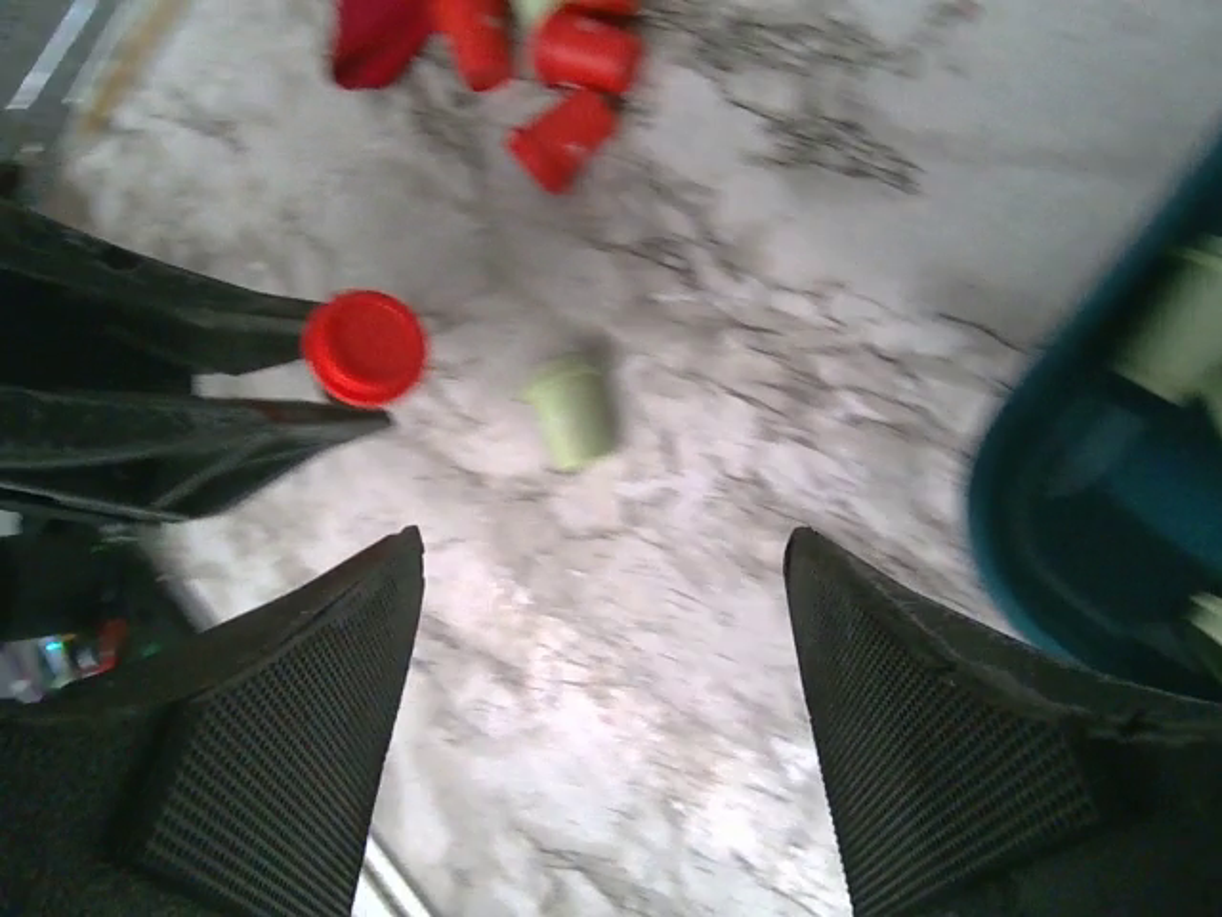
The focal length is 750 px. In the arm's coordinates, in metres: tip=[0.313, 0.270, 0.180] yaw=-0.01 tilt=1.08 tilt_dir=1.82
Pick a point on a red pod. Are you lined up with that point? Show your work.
Red pod: pixel (587, 52)
Where the gripper would land if lowered straight down: (784, 563)
Offset right in the image ≈ -0.067 m
Offset up in the image ≈ 0.216 m
Image right, in the arm's axes = (cos(yaw), sin(yaw)) = (cos(-0.01), sin(-0.01)) = (1.000, -0.010)
Image up, in the arm's axes = (-sin(yaw), cos(yaw)) = (0.010, 1.000)
Move = offset right · image right + offset up · image up = -0.067 · (1.000, -0.010) + 0.216 · (0.010, 1.000) = (-0.065, 0.217) m
New position = tip + move = (0.313, 0.270) + (-0.065, 0.217) = (0.248, 0.487) m
Distance to move = √((-0.065)² + 0.217²) = 0.227 m
Lined up (within 0.02 m)? 0.227 ≥ 0.02, so no
